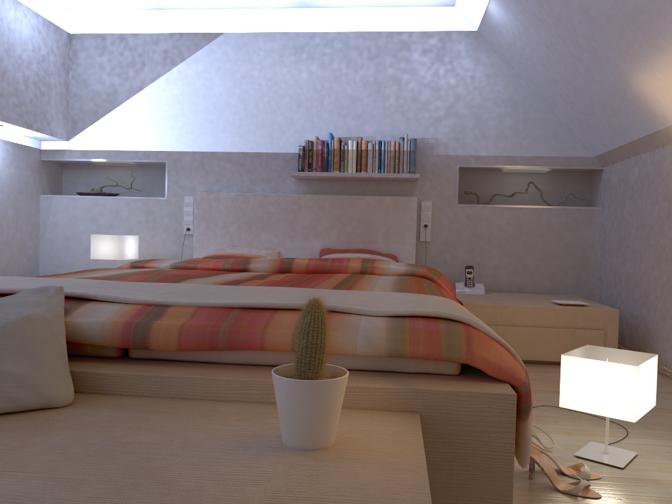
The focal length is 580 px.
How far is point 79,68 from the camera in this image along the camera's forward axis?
451 cm

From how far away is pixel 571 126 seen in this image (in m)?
4.06

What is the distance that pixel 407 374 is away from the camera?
1418 mm

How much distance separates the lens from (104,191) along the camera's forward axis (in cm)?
483

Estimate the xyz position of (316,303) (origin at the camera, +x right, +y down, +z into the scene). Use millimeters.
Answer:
(-35, 92, 1040)

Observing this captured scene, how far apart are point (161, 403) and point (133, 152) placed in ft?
11.7

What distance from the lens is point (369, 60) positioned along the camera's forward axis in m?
4.29

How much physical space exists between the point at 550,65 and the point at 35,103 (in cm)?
349

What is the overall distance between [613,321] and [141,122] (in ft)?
11.7

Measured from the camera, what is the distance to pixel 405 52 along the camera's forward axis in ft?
14.0

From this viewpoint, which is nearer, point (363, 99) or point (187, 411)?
point (187, 411)

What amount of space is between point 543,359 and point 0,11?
3.97m

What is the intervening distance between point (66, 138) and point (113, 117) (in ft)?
1.34

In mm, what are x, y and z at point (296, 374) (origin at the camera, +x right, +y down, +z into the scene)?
(-78, 241, 1144)

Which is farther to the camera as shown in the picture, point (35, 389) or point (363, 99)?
point (363, 99)

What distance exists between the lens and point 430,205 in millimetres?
4242

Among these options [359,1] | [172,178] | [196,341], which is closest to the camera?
[196,341]

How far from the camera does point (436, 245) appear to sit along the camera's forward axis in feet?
14.0

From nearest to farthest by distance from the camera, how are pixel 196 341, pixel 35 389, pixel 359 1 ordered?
pixel 35 389 → pixel 196 341 → pixel 359 1

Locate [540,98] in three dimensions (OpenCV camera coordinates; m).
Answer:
(1.46, -1.10, 4.16)

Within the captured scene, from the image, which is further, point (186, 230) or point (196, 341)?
point (186, 230)

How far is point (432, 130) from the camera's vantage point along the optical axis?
13.9 feet

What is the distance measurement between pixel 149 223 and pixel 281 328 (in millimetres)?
3352
